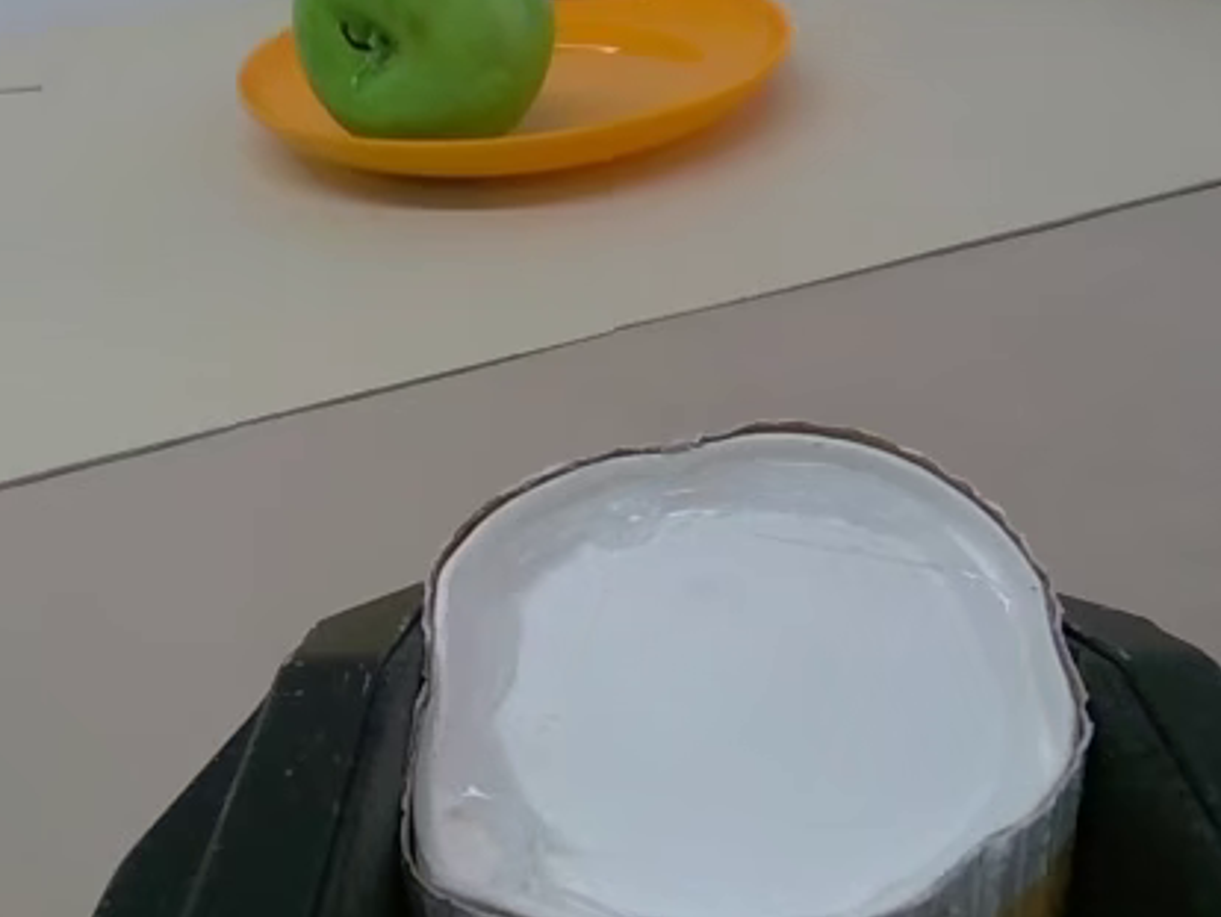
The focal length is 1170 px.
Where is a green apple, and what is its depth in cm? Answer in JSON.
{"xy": [420, 10], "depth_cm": 32.9}
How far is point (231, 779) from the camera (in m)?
0.073
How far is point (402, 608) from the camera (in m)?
0.094
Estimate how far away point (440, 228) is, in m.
0.335
